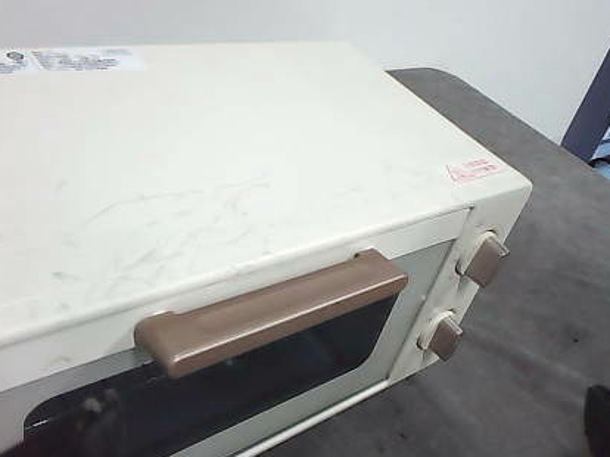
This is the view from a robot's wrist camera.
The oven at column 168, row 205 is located 0.214 m from the end effector's fingertips.
